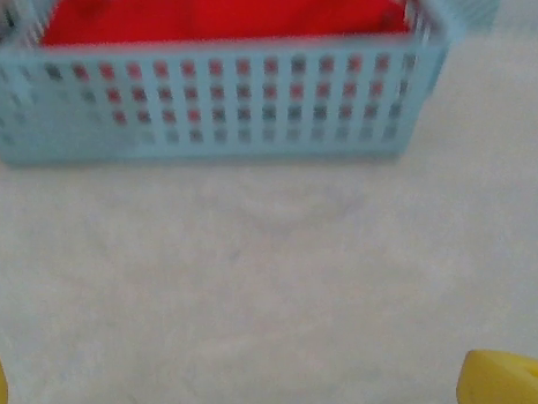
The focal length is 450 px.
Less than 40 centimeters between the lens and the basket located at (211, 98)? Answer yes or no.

yes

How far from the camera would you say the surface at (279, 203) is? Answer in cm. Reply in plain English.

The depth is 27.1 centimeters.

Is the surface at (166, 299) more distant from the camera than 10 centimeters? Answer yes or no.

yes

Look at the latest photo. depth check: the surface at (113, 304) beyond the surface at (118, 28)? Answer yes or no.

no

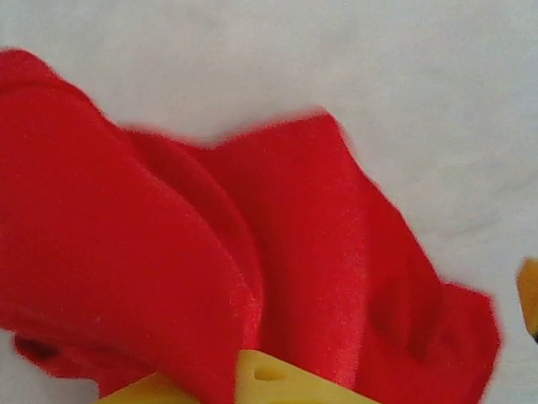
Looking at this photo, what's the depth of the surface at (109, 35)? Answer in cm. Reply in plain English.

Estimated at 27.6 centimeters.

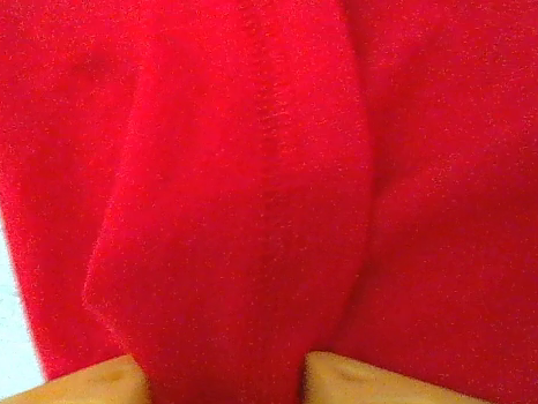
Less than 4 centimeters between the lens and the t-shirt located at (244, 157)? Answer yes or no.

no

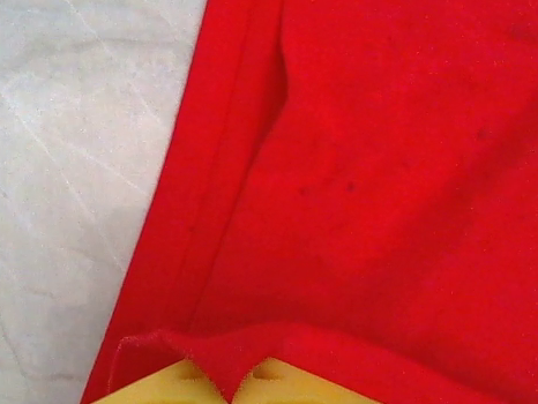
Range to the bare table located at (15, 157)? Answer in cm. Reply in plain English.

About 14.5 centimeters.

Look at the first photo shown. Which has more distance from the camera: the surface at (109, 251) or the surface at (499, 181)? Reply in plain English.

The surface at (499, 181).

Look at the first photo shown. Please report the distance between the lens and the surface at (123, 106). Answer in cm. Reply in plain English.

The surface at (123, 106) sits about 26.2 centimeters away.

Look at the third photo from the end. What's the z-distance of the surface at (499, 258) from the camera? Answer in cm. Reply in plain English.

Its depth is about 46.2 centimeters.

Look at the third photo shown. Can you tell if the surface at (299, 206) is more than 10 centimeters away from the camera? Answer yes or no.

no

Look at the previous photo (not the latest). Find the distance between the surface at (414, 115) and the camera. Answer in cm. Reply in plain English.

That's 8.7 centimeters.

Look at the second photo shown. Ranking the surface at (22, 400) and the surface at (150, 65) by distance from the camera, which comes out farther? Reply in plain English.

The surface at (150, 65) is more distant.

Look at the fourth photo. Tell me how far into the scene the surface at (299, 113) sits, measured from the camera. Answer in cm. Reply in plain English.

Roughly 17.3 centimeters from the viewpoint.

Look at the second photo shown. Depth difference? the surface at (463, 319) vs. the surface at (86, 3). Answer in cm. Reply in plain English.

12.3 centimeters more distance.

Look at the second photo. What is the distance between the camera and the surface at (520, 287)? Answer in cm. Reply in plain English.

About 23.7 centimeters from the camera.

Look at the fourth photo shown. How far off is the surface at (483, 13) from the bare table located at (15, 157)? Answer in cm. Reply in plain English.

That's roughly 19.9 centimeters.

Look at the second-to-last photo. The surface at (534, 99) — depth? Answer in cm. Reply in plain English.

The camera is 8.1 centimeters from the surface at (534, 99).

